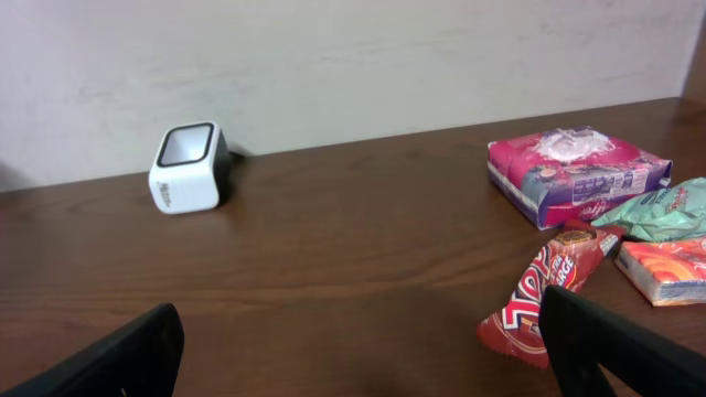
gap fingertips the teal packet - 33.0 cm
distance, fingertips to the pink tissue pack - 33.0 cm
